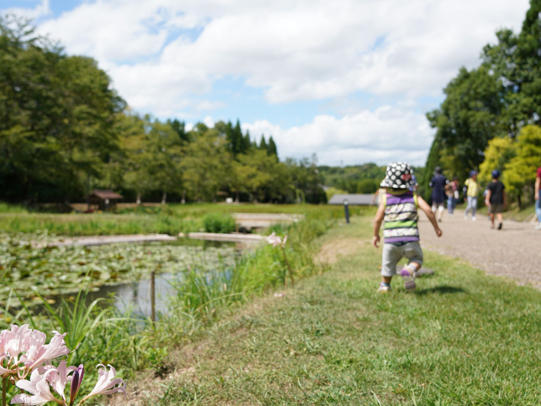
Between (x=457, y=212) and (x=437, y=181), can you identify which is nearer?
(x=437, y=181)

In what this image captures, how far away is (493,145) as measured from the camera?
29.2 meters

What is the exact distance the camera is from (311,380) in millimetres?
2445

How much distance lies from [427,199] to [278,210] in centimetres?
3240

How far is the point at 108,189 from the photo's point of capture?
38841mm

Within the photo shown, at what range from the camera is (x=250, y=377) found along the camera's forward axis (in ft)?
8.23

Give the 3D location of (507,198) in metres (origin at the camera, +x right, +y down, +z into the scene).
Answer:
(17.59, -0.35, 29.73)

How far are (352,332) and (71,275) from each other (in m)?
5.39

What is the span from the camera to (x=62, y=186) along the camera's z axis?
2658 cm

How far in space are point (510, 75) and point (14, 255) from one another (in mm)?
33957

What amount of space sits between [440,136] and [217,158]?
25.1 meters

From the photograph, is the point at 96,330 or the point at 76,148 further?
the point at 76,148

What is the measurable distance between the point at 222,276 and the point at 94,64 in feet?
115

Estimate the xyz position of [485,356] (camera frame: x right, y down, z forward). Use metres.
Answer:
(1.43, 1.02, 2.67)

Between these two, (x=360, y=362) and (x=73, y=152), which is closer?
(x=360, y=362)

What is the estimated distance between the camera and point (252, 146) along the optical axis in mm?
67950

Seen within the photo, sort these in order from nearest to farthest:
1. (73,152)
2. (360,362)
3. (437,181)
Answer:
1. (360,362)
2. (437,181)
3. (73,152)

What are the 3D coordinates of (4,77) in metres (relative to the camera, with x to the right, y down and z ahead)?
(-14.11, -6.65, 19.99)

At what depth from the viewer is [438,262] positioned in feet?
20.0

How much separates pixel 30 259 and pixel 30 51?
18.1 meters

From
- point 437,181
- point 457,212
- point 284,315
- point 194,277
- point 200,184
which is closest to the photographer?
point 284,315

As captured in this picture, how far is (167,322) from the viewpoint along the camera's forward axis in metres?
4.10

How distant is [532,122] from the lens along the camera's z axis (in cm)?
2899
